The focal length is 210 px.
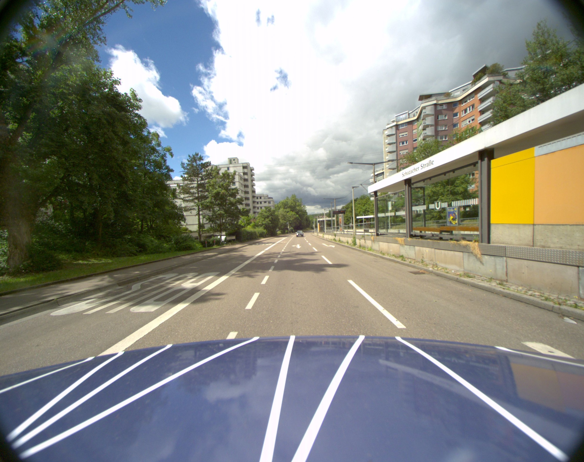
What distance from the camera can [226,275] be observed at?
8.20 meters

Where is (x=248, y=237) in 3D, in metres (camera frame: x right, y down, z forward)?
(-7.06, 0.66, 32.24)

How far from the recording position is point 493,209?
499cm

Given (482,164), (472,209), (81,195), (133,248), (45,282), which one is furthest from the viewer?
(133,248)

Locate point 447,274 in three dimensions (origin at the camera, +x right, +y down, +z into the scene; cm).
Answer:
(483, 128, 643)

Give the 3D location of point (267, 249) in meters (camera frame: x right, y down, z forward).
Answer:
(-2.31, 1.46, 18.36)

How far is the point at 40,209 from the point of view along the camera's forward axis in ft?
28.1

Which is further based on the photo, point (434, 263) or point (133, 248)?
point (133, 248)

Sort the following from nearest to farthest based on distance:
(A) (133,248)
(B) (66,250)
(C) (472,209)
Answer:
(C) (472,209) → (B) (66,250) → (A) (133,248)

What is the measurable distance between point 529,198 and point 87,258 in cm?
1918

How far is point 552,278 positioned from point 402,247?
17.3ft

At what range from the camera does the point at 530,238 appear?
426 cm

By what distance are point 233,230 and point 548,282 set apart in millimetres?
26900

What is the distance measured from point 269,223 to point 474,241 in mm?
44141

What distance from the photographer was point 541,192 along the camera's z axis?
4.01m

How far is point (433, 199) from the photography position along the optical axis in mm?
33309

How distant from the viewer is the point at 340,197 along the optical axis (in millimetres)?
55482

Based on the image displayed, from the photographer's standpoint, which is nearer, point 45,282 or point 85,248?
point 45,282

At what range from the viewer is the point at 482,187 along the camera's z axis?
5.22m

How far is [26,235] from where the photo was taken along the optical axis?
26.2ft

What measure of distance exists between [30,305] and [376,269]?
1010cm

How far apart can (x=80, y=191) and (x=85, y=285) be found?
6201 millimetres

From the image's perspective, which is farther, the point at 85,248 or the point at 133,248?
the point at 133,248
